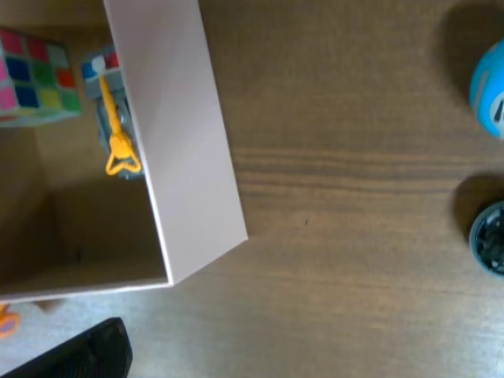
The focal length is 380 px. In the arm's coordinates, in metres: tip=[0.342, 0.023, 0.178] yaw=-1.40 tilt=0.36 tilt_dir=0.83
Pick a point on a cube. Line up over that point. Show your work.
Cube: pixel (8, 72)
Where the gripper would land: (369, 211)
Offset right in the picture ≈ -0.247 m
Offset up in the picture ≈ 0.097 m
Picture right, in the arm's axes = (cos(yaw), sin(yaw)) = (cos(-1.40), sin(-1.40)) = (0.170, -0.985)
Picture up, in the arm's axes = (-sin(yaw), cos(yaw)) = (0.985, 0.170)
Move = offset right × picture right + offset up × picture up = -0.247 × (0.170, -0.985) + 0.097 × (0.985, 0.170) = (0.054, 0.260) m
New position = tip + move = (0.342, 0.023) + (0.054, 0.260) = (0.396, 0.283) m
Length of the move = √(0.054² + 0.260²) = 0.266 m
Lined up before the move (within 0.02 m)? 0.266 ≥ 0.02, so no
